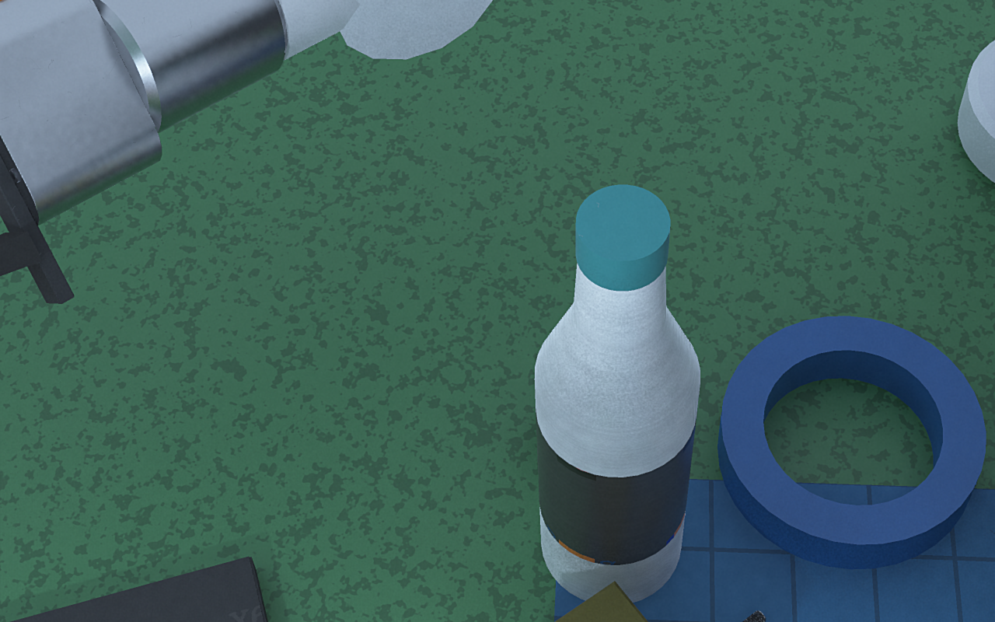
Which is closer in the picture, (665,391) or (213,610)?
(665,391)

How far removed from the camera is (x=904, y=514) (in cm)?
71.8

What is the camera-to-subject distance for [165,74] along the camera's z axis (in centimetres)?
61.1

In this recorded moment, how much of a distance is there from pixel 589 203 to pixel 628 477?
0.123 m

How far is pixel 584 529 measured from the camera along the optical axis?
67.2 cm

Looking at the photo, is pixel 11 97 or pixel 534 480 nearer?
pixel 11 97

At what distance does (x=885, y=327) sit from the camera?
76.8 cm

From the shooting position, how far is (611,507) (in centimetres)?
65.0

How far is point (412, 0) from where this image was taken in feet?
2.205

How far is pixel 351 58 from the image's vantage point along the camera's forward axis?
2.951 feet

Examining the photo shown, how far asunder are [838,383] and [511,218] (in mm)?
176

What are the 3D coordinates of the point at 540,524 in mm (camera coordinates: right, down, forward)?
(18, 89, 724)

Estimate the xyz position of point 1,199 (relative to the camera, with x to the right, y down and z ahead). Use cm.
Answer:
(-17.2, -3.9, 60.3)

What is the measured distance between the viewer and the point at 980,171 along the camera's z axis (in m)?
0.839

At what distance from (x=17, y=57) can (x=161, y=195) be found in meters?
0.265

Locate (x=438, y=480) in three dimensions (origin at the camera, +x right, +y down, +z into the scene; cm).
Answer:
(-2.6, 7.4, 76.3)

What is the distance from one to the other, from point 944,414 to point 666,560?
0.139 m

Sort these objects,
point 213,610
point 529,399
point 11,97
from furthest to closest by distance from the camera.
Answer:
1. point 529,399
2. point 213,610
3. point 11,97

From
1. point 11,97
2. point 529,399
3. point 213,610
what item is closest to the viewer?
point 11,97

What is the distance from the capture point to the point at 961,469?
0.728 m

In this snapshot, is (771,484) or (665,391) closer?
(665,391)

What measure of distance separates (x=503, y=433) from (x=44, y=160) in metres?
0.260

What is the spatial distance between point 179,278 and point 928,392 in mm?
350
